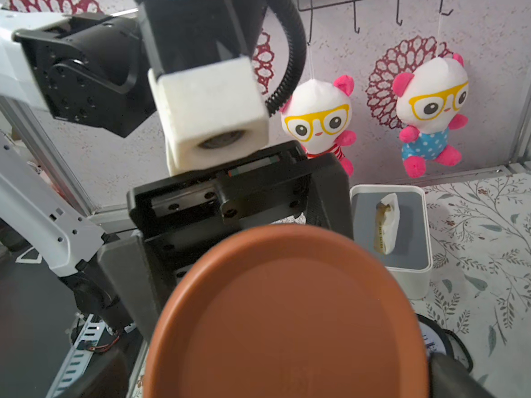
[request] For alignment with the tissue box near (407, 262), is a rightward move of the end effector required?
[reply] yes
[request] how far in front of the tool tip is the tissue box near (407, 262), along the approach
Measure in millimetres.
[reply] 284 mm along the approach axis.
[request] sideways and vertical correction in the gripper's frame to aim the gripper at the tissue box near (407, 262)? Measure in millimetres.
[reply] Move 182 mm right and 177 mm down.
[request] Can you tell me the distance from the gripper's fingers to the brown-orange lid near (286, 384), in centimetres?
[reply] Close to 1.2 cm.
